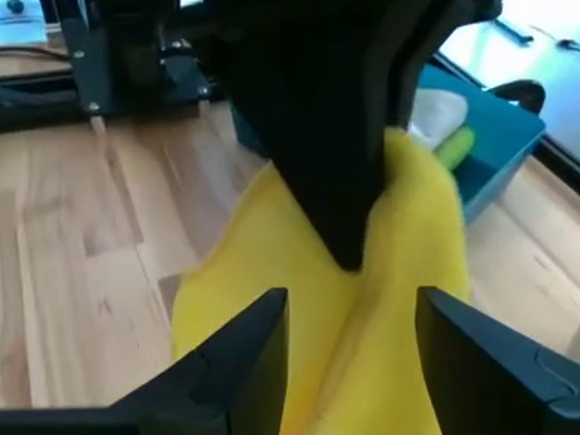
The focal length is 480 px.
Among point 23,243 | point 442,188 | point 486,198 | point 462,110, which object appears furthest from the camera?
point 462,110

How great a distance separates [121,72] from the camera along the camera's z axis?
492 mm

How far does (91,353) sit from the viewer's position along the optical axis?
1.038 feet

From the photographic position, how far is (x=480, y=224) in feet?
1.441

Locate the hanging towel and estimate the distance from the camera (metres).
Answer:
[343, 291], 0.140 metres

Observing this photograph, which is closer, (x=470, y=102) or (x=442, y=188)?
(x=442, y=188)

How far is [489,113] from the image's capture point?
1.554ft

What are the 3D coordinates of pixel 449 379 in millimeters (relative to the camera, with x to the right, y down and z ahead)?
(29, 29, 85)

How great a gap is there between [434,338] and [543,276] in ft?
1.185

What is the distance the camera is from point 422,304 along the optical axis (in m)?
0.100

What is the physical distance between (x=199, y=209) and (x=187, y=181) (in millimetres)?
39

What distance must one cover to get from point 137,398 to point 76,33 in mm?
608

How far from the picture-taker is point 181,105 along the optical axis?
1.667 ft

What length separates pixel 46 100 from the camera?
48.7 cm

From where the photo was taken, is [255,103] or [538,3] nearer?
[255,103]

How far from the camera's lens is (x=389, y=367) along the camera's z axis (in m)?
0.122

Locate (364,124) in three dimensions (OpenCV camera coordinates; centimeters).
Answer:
(1.9, -2.4, 12.3)
